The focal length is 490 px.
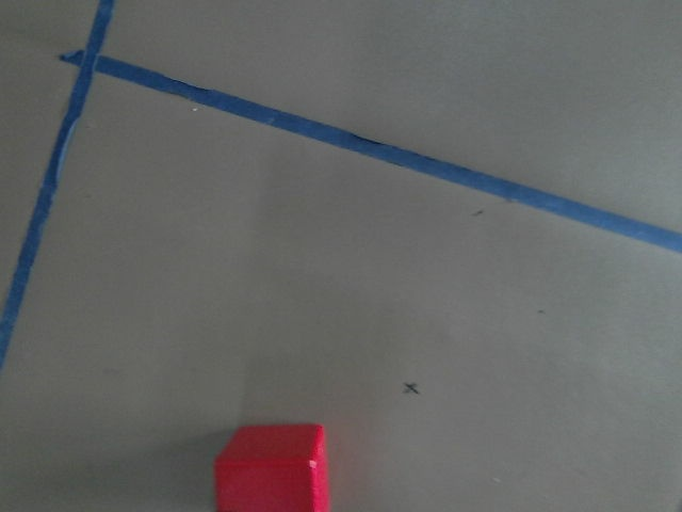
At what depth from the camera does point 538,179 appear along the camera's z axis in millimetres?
277

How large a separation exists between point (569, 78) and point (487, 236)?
0.099 metres

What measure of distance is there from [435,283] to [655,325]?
0.125 metres

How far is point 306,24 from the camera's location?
283mm

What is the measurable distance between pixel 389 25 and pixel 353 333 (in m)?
0.177

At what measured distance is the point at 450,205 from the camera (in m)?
0.279

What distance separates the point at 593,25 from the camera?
0.903 ft

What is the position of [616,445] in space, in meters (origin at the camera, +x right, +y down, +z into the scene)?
(0.154, 0.107, 0.276)

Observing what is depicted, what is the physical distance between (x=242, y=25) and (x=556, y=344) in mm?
255

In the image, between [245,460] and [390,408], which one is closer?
[245,460]

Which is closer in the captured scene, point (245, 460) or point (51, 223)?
point (245, 460)

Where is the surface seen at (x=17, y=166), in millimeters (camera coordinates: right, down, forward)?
(-192, -52, 290)

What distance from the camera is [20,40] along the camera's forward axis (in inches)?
11.41

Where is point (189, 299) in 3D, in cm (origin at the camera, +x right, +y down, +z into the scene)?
(-8.9, 2.6, 28.6)

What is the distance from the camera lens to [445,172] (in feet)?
0.914

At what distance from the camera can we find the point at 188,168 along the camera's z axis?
0.286 metres

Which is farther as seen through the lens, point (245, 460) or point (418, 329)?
point (418, 329)

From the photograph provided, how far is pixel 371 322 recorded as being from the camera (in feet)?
0.925

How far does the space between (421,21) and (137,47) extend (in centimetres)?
16.5

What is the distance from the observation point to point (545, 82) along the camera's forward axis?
276 millimetres

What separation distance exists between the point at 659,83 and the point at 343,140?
0.586 feet
